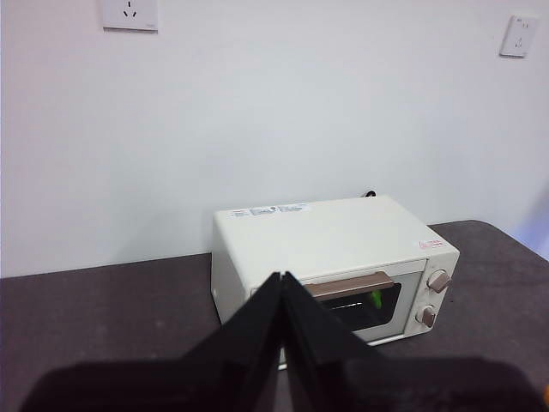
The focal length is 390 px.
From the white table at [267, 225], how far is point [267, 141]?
I'd need a view that shows the white table, and this one doesn't.
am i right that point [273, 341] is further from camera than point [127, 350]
no
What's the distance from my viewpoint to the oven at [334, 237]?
0.630 m
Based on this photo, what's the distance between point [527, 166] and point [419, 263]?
0.801 m
